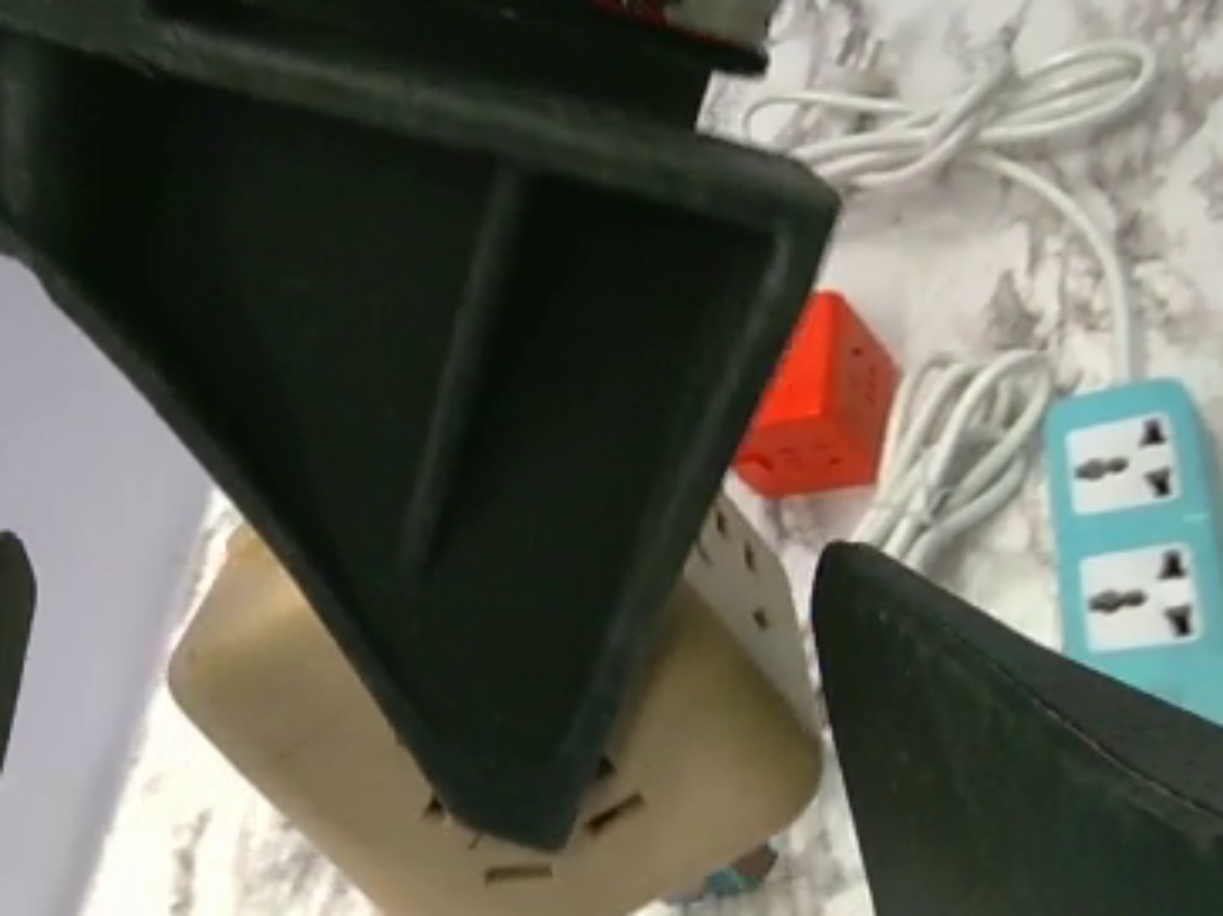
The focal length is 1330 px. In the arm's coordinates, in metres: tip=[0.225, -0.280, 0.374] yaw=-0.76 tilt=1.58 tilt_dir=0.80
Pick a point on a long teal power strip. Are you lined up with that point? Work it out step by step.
Long teal power strip: at (1153, 624)
Where the gripper would land if it went straight down: (419, 574)
Gap right in the image ≈ 0.030 m
Gap up in the image ≈ 0.136 m (measured parallel to the ground, though from here the point appears below the landing spot)
Image right, in the arm's axes = (cos(yaw), sin(yaw)) = (cos(-0.76), sin(-0.76)) = (0.725, -0.689)
Image up, in the arm's axes = (-sin(yaw), cos(yaw)) = (0.689, 0.725)
Move = gap right × image right + gap up × image up = 0.030 × (0.725, -0.689) + 0.136 × (0.689, 0.725) = (0.115, 0.078) m
Goal = tip + move = (0.225, -0.280) + (0.115, 0.078) = (0.340, -0.202) m
Distance to move = √(0.115² + 0.078²) = 0.139 m
Lined up (within 0.02 m)? 0.139 ≥ 0.02, so no
